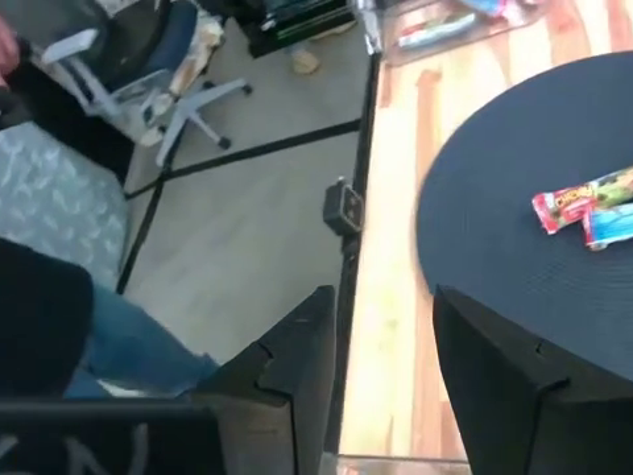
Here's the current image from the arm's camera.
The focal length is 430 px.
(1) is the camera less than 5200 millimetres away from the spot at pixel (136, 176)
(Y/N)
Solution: Y
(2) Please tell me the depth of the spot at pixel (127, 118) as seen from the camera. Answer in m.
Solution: Approx. 2.586 metres
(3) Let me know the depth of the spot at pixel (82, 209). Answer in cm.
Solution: Approx. 212.6 centimetres
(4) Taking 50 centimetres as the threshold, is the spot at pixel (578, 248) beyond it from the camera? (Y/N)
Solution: N
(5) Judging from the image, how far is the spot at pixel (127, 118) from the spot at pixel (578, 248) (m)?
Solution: Approx. 2.680 metres
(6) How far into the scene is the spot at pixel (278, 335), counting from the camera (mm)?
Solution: Approx. 77 millimetres
